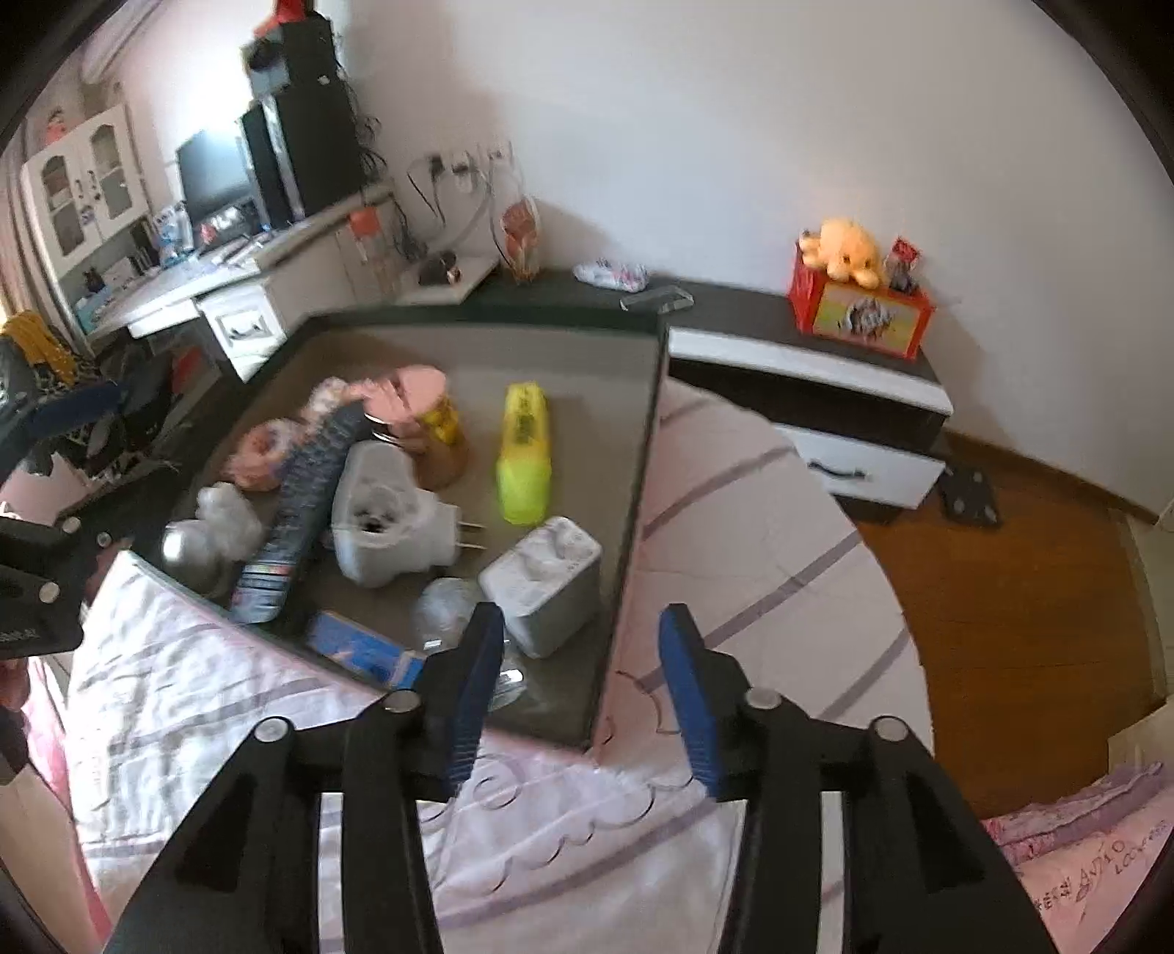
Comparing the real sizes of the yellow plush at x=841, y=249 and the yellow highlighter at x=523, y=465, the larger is the yellow plush.
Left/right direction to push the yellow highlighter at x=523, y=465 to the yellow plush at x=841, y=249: right.
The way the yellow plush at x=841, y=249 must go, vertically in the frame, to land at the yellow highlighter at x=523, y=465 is down.
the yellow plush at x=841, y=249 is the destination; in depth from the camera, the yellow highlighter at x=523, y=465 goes farther
